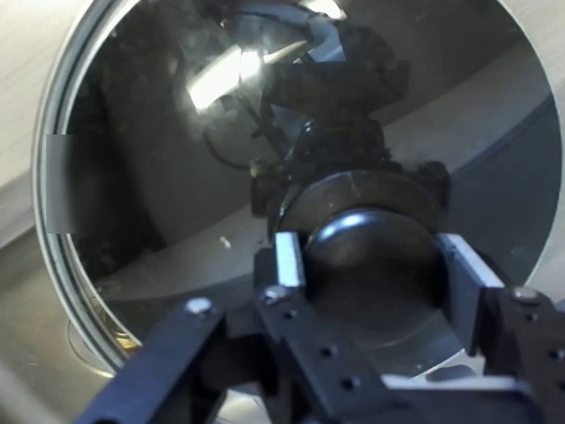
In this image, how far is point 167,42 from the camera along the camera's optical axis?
0.630 ft

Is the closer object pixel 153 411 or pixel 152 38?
pixel 153 411

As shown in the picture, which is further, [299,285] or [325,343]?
[299,285]

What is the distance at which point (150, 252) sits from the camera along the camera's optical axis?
0.738 ft

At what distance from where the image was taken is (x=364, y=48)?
0.177 meters

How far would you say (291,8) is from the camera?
0.175m

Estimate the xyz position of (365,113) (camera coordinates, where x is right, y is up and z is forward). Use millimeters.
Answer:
(30, 36, 185)

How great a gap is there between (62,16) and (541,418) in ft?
1.101

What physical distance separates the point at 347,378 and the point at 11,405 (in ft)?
2.101

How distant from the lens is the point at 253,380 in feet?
0.403

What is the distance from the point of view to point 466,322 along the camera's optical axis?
0.469ft

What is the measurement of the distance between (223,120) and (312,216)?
6.5cm

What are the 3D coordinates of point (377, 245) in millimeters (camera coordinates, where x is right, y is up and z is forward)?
(28, -10, 153)

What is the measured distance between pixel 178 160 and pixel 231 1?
68 mm

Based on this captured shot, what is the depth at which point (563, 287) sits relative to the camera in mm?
396

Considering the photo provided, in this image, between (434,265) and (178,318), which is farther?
(434,265)

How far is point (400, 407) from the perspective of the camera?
0.081 metres
